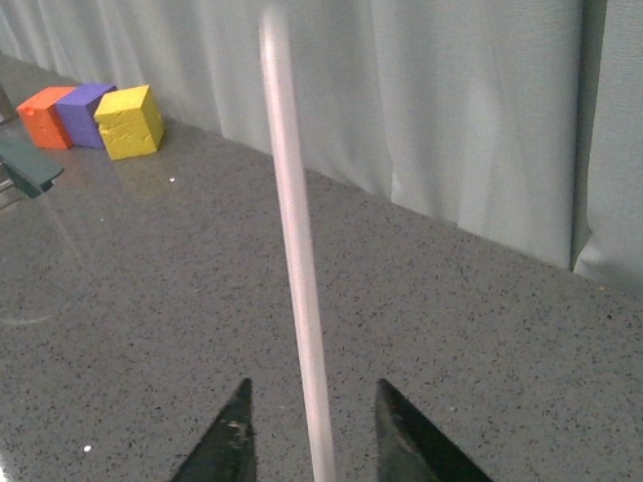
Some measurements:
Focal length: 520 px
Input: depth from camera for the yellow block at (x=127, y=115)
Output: 593mm
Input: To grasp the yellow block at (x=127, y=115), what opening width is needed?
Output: 77mm
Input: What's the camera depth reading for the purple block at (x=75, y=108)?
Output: 623mm
